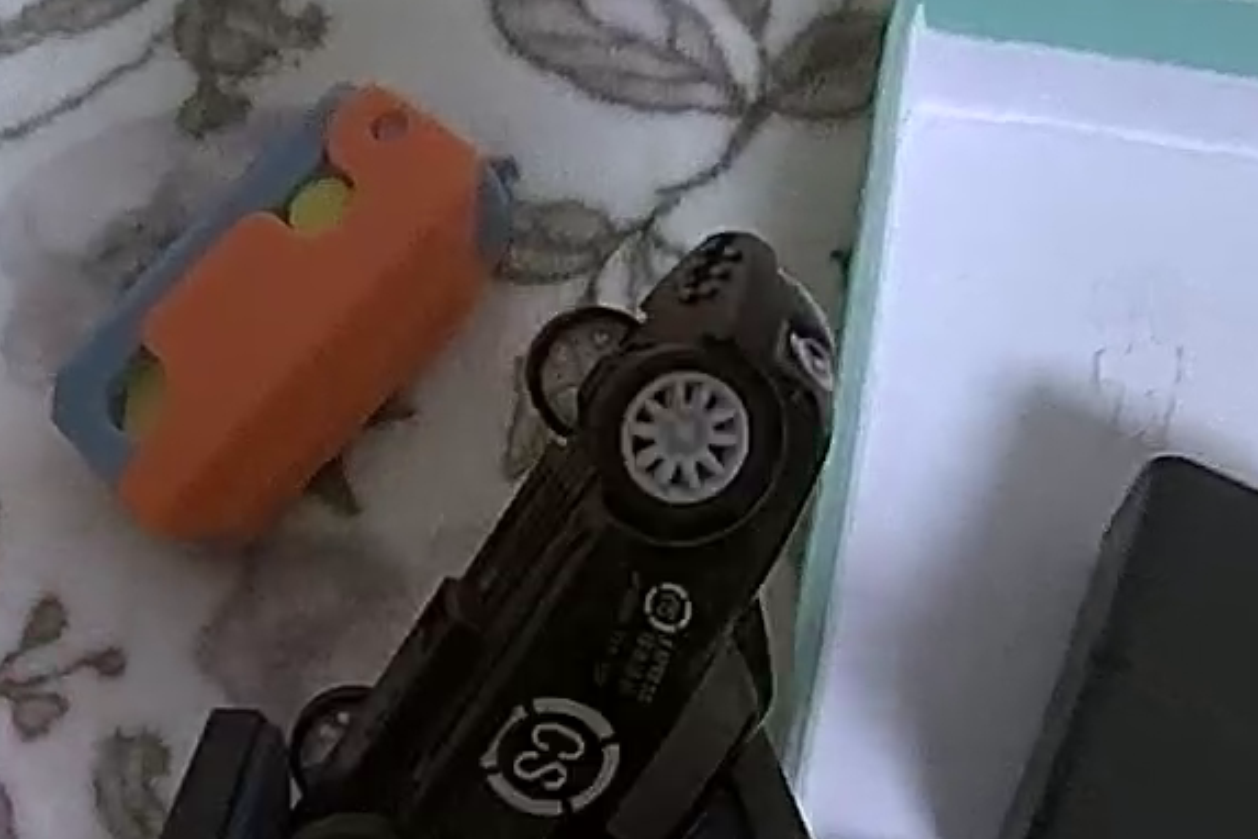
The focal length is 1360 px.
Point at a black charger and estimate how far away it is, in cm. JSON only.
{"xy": [1215, 758], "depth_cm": 12.3}
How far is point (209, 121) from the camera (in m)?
0.228
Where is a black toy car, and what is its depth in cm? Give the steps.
Pixel: (578, 627)
Endpoints: (450, 577), (735, 752)
Apparent size = sqrt((735 - 450)^2 + (752 - 577)^2) = 334 px
True size ≈ 2.7 cm
Depth = focal length * true size / apparent size = 1360 * 2.7 / 334 = 11.0 cm
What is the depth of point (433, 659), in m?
0.108
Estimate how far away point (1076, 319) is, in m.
0.177
